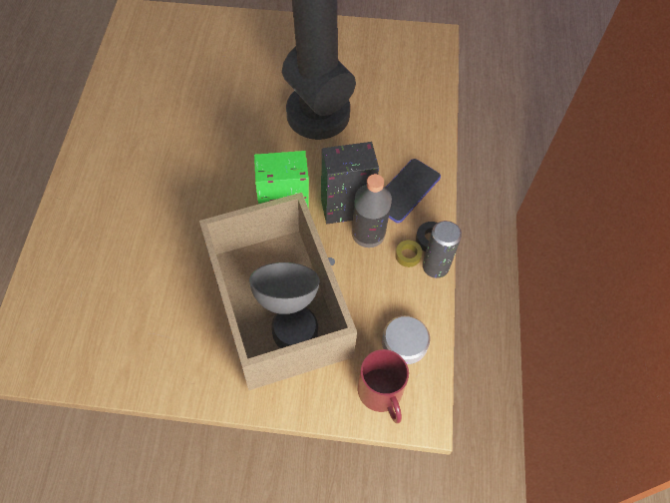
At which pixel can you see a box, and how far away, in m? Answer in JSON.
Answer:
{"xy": [345, 178], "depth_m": 1.251}

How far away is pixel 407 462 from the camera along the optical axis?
195.4 cm

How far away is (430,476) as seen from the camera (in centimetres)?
193.7

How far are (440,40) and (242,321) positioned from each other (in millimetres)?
864

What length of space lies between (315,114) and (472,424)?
1.079m

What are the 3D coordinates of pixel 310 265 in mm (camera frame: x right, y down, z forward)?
(-48, 28, 1328)

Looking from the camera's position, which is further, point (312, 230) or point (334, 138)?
point (334, 138)

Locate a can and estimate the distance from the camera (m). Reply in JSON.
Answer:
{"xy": [407, 338], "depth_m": 1.224}

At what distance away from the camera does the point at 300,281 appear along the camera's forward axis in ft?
4.177

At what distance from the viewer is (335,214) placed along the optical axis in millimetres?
1352

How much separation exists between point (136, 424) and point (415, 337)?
3.655 feet

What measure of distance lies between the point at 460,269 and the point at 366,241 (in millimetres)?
1006

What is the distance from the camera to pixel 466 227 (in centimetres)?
235.5

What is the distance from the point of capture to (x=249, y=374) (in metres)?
1.137

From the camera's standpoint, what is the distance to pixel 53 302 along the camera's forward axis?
1.275 metres

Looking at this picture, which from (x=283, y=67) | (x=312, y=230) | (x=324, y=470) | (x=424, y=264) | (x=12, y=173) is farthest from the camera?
(x=12, y=173)

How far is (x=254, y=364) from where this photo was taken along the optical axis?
110.5 centimetres

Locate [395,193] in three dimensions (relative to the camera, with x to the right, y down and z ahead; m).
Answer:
(0.126, -0.122, 1.414)

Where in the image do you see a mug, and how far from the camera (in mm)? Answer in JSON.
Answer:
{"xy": [383, 379], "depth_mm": 1217}

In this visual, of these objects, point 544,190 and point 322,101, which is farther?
point 544,190
